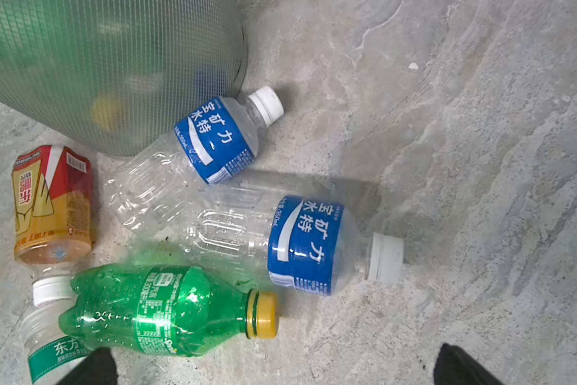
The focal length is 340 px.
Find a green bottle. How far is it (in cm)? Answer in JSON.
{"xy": [156, 310], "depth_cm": 23.1}
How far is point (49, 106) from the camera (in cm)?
23.9
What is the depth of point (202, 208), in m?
0.317
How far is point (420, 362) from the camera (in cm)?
23.9
